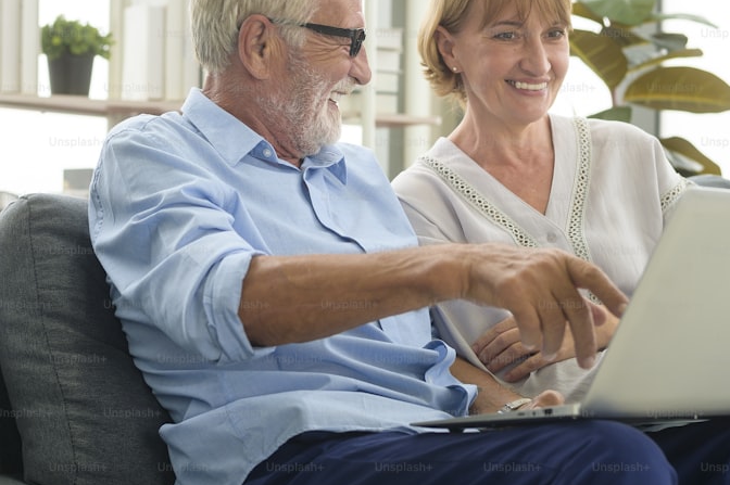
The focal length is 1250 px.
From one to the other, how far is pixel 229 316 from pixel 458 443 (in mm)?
276

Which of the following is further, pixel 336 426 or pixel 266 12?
pixel 266 12

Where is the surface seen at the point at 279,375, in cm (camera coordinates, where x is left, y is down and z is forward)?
(10, 16, 149)

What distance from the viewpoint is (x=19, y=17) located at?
11.1 ft

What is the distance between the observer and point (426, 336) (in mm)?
1739

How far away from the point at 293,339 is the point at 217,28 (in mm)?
568

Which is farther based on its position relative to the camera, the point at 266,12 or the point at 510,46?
the point at 510,46

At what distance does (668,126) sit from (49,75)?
1.98 metres

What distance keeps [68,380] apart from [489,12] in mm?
907

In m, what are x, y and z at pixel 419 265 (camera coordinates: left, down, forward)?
(-0.06, 0.02, 1.28)

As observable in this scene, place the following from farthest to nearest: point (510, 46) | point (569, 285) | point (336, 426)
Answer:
point (510, 46)
point (336, 426)
point (569, 285)

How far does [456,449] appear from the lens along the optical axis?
4.32 ft

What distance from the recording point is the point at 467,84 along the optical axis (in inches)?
81.3

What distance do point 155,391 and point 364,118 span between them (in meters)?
2.31

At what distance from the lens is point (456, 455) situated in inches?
51.7

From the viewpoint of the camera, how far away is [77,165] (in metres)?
4.07

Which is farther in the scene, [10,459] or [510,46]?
[510,46]

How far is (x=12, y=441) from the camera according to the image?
1.68 metres

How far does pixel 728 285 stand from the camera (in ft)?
4.03

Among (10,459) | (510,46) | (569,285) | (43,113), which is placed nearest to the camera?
(569,285)

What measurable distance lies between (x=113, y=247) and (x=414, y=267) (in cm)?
40

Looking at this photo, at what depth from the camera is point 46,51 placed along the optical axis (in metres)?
3.49

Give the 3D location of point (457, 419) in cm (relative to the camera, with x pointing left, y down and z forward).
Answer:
(-10, 19, 133)
